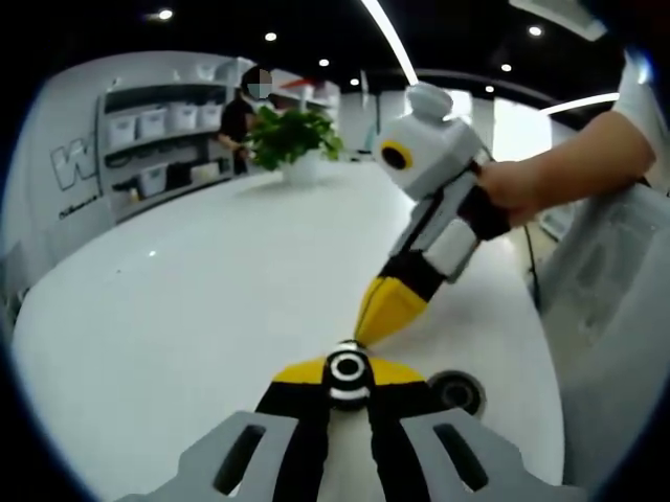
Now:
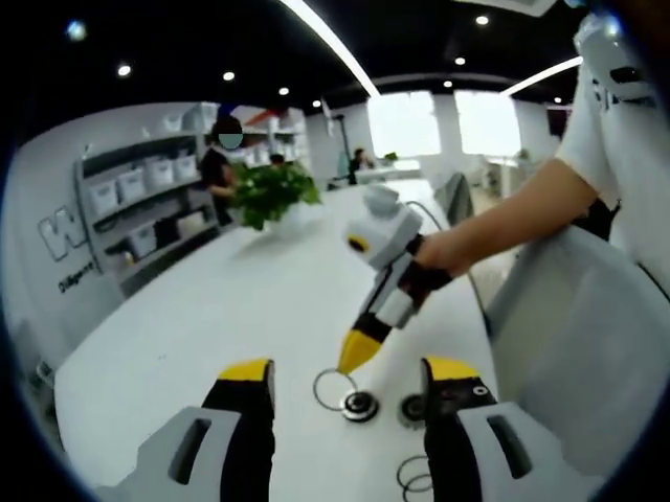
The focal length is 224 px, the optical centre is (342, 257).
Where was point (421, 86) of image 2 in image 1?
[462, 86]
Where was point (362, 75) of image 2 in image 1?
[405, 61]
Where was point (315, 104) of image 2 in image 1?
[353, 82]
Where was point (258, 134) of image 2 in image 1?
[290, 98]
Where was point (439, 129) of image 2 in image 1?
hidden
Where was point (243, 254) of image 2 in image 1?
[251, 195]
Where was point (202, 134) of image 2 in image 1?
[233, 87]
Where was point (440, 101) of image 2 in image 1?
[478, 105]
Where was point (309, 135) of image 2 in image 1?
[342, 111]
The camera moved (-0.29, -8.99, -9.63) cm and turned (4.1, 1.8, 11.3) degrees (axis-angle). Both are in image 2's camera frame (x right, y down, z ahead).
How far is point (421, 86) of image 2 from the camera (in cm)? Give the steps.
Match in image 1: (462, 86)
Lens distortion: too large to triangulate
Estimated depth ≈ 377.0 cm
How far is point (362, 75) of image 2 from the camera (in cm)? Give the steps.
Match in image 1: (405, 61)
Lens distortion: too large to triangulate
Estimated depth ≈ 289.1 cm
